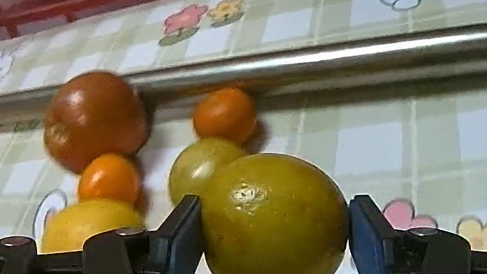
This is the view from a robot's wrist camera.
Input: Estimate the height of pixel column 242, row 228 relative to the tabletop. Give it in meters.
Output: Roughly 0.107 metres.
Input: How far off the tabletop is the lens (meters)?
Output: Roughly 0.207 metres.
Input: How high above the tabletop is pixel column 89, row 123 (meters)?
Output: Roughly 0.046 metres.
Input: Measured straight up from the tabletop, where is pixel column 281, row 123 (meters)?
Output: Roughly 0.000 metres.
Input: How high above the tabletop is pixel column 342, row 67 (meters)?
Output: Roughly 0.023 metres.
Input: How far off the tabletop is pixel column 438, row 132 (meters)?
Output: Roughly 0.000 metres.
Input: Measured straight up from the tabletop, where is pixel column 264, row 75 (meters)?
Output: Roughly 0.023 metres.
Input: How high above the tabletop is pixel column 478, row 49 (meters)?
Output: Roughly 0.023 metres.
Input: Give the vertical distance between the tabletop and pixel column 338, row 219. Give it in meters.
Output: Roughly 0.095 metres.
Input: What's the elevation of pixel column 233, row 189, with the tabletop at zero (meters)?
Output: Roughly 0.111 metres.
